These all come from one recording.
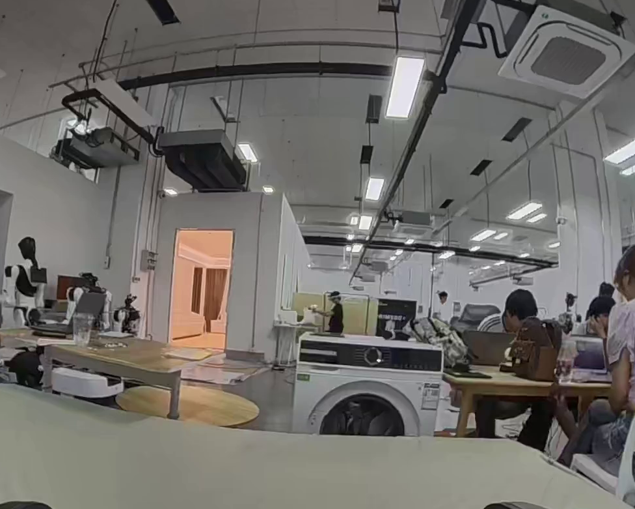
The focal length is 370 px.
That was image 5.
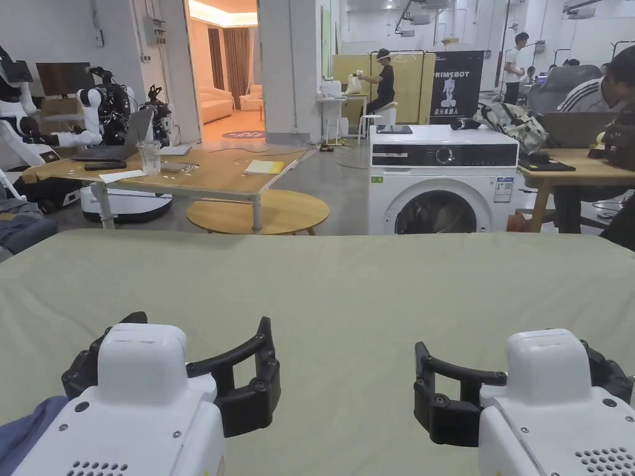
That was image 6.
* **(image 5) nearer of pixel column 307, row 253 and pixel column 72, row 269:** pixel column 72, row 269
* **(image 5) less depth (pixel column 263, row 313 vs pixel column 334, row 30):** pixel column 334, row 30
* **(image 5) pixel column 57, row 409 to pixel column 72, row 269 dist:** 512cm
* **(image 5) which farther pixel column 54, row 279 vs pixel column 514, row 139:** pixel column 514, row 139
